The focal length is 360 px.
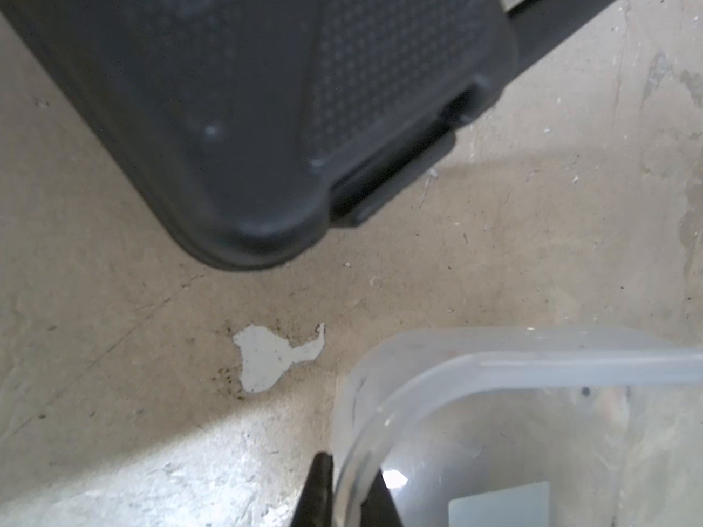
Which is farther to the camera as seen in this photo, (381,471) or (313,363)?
(313,363)

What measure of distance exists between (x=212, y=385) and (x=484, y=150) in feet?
0.426

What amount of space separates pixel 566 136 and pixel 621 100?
0.042 meters

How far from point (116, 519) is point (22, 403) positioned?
0.041 m

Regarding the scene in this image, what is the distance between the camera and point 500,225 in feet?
0.505

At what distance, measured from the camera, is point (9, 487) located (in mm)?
93

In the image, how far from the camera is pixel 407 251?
0.137 m

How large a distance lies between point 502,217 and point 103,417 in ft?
0.510

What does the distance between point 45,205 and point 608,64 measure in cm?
22.8

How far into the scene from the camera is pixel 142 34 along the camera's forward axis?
0.044m

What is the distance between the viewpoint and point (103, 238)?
98 mm

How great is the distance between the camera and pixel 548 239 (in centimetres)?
16.6

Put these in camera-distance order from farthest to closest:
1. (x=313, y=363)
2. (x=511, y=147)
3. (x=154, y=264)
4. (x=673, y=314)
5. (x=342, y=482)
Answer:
(x=673, y=314) → (x=511, y=147) → (x=313, y=363) → (x=154, y=264) → (x=342, y=482)

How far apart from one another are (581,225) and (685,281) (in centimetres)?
9.8

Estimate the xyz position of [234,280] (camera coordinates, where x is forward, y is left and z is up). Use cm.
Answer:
(11.3, 3.6, -0.5)

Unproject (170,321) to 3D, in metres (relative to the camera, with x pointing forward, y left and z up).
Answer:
(0.106, 0.053, -0.016)

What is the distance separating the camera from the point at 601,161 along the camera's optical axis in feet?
0.580

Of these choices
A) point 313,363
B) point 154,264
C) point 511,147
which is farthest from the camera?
point 511,147

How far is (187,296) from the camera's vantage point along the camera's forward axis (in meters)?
0.108

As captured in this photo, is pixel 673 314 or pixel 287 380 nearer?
pixel 287 380

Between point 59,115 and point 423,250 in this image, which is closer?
point 59,115

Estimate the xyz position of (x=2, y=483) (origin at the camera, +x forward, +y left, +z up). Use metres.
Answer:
(0.093, 0.091, -0.054)

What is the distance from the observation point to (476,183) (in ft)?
0.484
